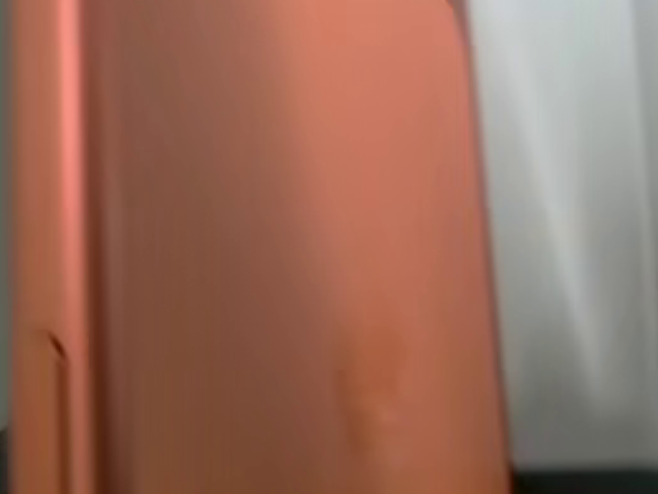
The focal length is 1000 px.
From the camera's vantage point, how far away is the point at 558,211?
0.175 m

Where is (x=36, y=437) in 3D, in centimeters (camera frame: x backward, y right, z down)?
(-6.9, -2.0, 1.3)

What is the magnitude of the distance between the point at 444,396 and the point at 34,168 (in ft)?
0.223

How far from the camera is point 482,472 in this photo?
126 millimetres

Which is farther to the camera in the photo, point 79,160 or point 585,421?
point 585,421

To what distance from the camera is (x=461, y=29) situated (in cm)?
14.7

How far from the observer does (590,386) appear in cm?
16.9

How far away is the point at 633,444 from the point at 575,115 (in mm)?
61

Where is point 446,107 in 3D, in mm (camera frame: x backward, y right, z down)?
(-139, 16, -19)

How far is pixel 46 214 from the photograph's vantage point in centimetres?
7.0

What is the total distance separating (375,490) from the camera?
0.358ft

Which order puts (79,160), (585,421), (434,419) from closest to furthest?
(79,160)
(434,419)
(585,421)

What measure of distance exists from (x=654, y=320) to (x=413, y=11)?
0.274ft

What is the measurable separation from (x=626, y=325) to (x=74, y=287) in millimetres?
132

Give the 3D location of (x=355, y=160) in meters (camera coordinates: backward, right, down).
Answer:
(-0.115, 0.003, -0.010)

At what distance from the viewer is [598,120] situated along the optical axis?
188mm

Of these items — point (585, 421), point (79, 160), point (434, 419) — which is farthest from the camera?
point (585, 421)

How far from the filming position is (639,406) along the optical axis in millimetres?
175

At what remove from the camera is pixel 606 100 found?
0.191 meters

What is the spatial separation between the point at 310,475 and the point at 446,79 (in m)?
0.065

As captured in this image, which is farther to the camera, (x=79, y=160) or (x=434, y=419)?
(x=434, y=419)

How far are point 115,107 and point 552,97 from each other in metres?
0.122
